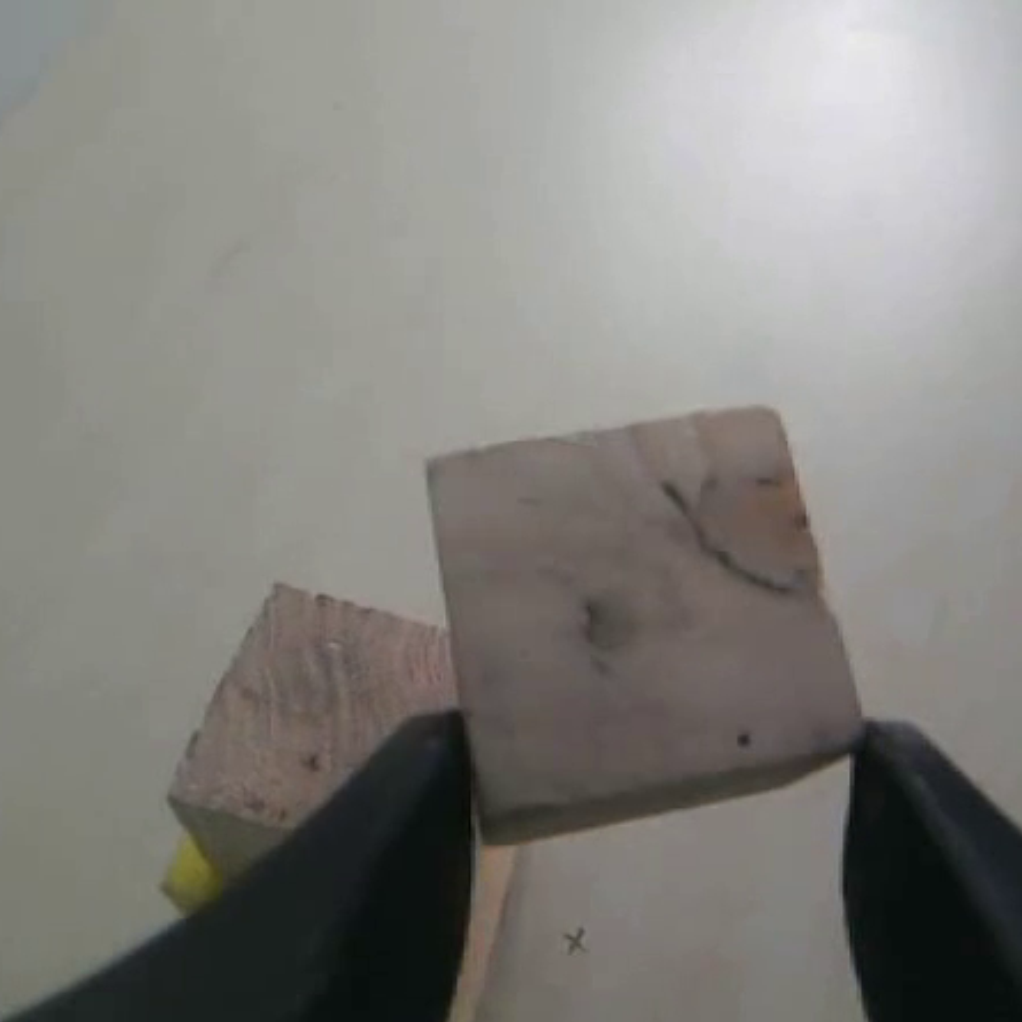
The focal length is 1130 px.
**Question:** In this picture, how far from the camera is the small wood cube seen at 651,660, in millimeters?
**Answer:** 115 mm

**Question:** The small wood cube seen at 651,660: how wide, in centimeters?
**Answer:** 3.9 cm

